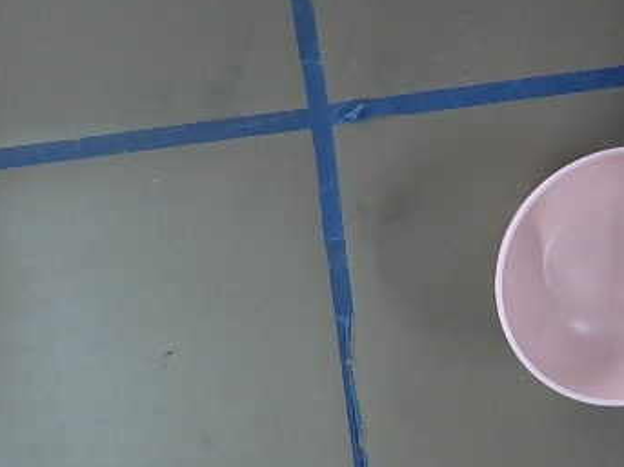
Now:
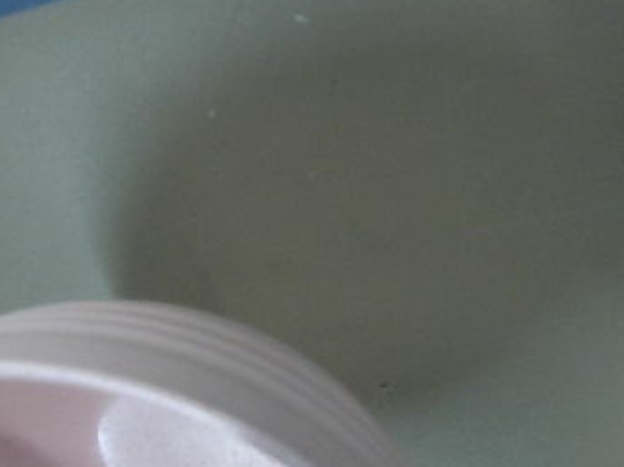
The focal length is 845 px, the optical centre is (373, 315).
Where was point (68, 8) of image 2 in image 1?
[58, 165]
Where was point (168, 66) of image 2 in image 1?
[96, 193]
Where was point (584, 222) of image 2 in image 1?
[262, 275]
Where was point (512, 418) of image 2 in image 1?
[229, 372]
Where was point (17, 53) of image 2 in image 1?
[30, 180]
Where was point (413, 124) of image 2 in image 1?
[196, 227]
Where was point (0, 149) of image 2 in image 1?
[9, 220]
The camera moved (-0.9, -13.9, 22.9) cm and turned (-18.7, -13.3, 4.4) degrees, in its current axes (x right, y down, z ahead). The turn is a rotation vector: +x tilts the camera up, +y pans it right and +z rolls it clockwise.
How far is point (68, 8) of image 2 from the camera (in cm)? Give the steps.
In image 1: (58, 165)
Lens distortion: small
Without the rotation = (58, 165) rotated by (18.7, 13.3, -4.4) degrees = (224, -110)
Shift in x = 224 - 68 = 156 px
Pixels from centre = 224 - 373 = -149 px
Depth = (focal length * move right - pixels from centre * move ahead) / shift = (845 * (-0.9) - (-149) * 22.9) / 156 = (-760.5 - (-3412.1)) / 156 = 2651.6 / 156 = 17.0 cm
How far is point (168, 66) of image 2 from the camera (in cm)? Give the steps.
In image 1: (96, 193)
Lens distortion: small
Without the rotation = (96, 193) rotated by (18.7, 13.3, -4.4) degrees = (266, -84)
Shift in y = -84 - 66 = -150 px
Pixels from centre = -84 - 315 = -399 px
Depth = (focal length * move down - pixels from centre * move ahead) / shift = (845 * (-13.9) - (-399) * 22.9) / (-150) = (-11745.5 - (-9137.1)) / (-150) = -2608.4 / (-150) = 17.4 cm
